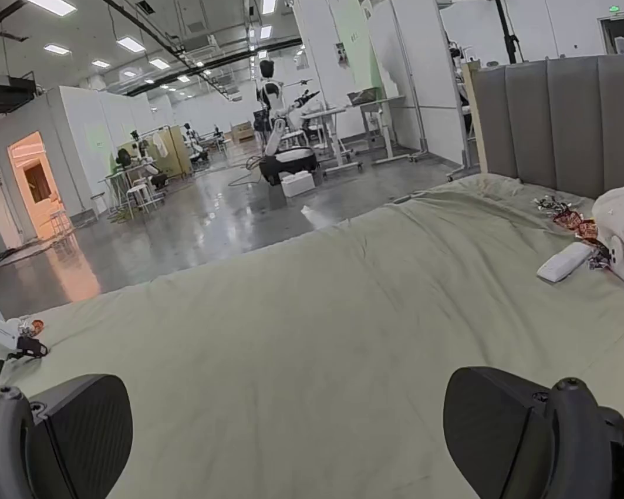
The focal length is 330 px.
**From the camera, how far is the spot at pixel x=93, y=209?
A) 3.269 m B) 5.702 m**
B

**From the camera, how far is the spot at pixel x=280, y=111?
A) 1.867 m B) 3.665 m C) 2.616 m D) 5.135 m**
B

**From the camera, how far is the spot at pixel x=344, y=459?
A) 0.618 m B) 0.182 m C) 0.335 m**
C

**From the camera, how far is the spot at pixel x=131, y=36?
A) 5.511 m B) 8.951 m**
A

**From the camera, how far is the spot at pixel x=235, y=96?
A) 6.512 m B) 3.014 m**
A

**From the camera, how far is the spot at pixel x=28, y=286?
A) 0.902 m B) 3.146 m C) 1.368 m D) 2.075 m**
B

